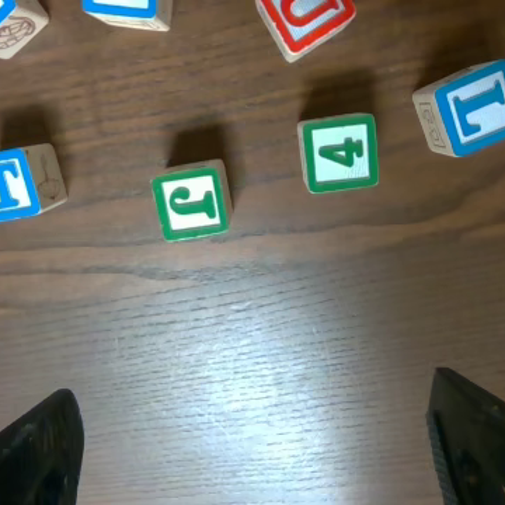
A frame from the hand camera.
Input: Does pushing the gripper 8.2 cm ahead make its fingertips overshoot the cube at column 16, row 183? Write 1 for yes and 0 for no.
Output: 0
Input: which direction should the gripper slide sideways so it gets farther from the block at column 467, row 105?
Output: left
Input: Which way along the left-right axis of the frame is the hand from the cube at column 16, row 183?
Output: right
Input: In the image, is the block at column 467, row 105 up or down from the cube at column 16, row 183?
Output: up
